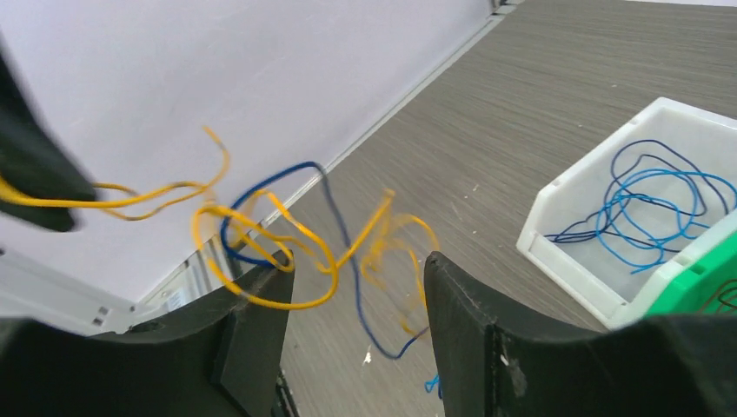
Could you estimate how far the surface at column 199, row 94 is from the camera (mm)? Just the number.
584
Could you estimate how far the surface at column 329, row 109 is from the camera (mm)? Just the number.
709
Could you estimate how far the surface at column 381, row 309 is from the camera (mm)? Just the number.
446
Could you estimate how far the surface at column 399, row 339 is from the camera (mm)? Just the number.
413
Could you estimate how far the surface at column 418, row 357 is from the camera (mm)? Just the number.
391
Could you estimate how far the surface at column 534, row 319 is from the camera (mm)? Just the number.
79
